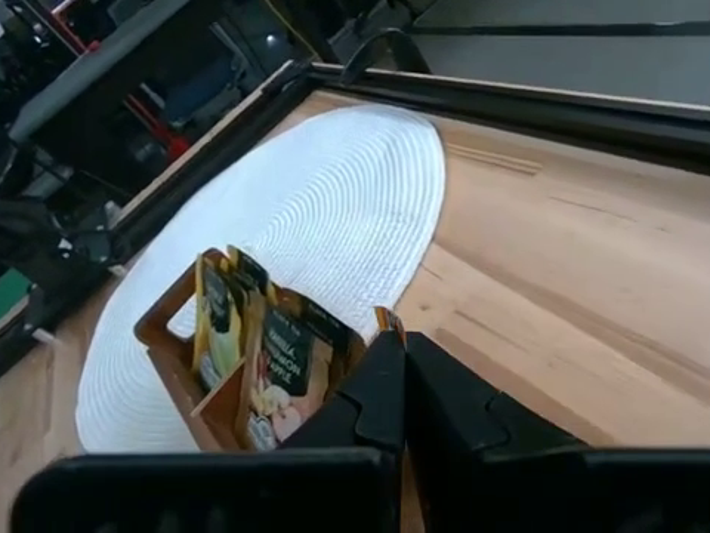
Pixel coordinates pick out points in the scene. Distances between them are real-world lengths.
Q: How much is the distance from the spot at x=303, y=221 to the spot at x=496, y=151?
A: 0.157 m
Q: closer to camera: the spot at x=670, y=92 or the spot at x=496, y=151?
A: the spot at x=496, y=151
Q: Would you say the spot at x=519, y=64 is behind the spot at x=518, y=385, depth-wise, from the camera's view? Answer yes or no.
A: yes
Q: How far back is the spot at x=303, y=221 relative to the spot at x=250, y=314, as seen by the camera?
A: 0.160 m
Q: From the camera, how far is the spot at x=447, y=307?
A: 0.250 m
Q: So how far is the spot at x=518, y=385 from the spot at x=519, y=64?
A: 2.212 m
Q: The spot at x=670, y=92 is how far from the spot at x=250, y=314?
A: 1.714 m
